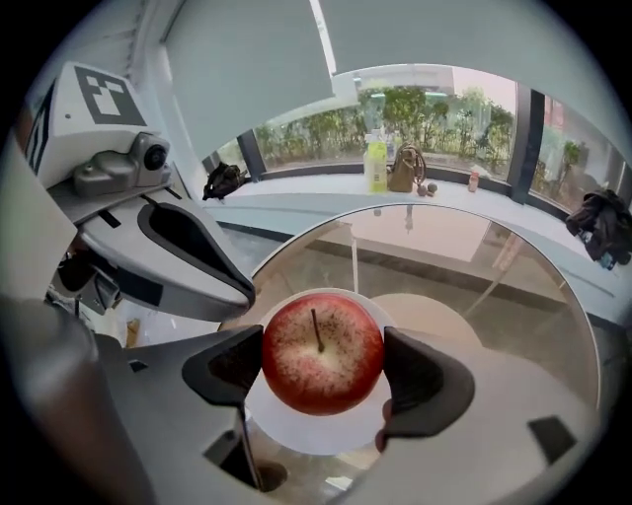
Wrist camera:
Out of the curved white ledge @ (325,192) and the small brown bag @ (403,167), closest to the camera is the small brown bag.
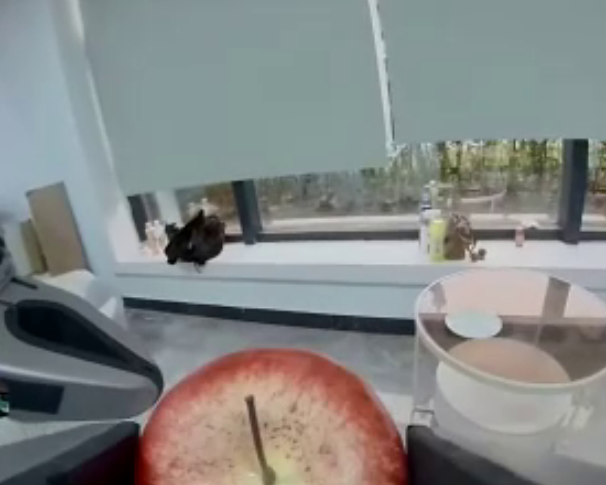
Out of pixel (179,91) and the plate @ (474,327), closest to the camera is the plate @ (474,327).
